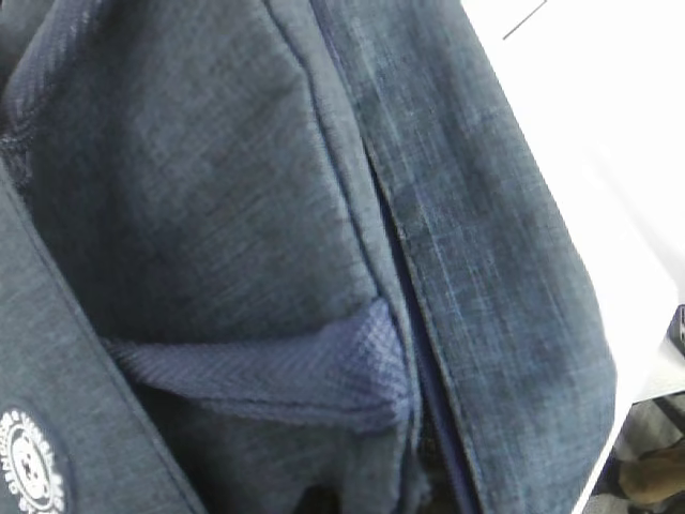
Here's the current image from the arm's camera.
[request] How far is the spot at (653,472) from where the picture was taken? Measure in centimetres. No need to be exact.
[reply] 124 centimetres
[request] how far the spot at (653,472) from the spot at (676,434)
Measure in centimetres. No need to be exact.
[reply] 51 centimetres
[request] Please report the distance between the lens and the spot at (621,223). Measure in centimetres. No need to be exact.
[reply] 62 centimetres
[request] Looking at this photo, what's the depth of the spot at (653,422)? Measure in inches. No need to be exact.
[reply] 63 inches
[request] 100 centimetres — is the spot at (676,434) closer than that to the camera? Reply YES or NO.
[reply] NO
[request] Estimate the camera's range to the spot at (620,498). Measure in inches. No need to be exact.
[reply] 54 inches
